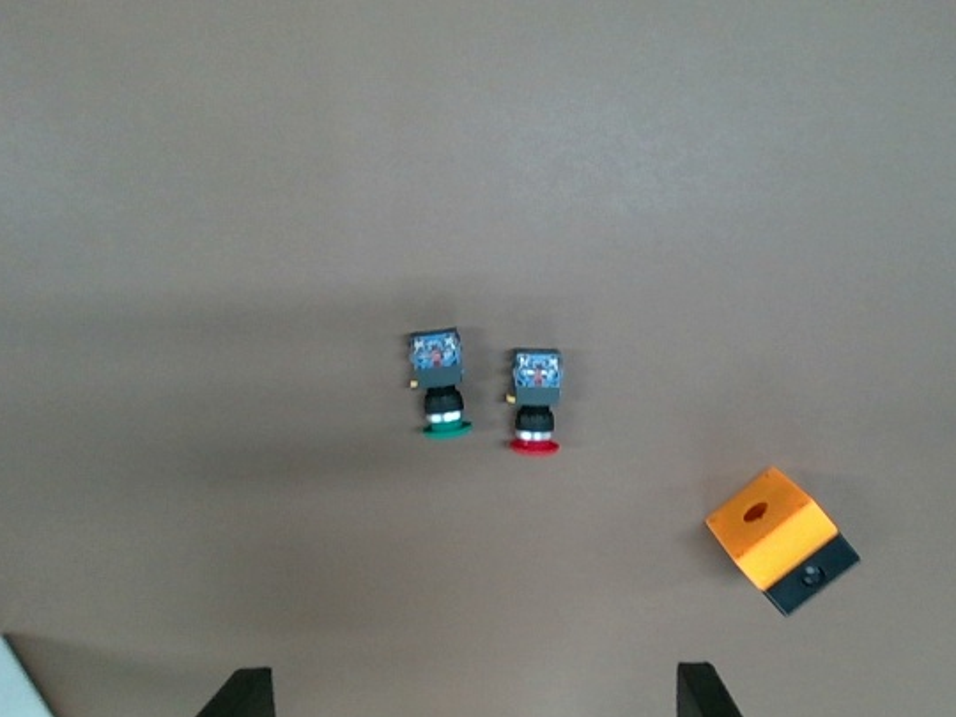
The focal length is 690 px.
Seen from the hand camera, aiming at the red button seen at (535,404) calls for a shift up.
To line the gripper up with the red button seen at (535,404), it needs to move 1 inch right.
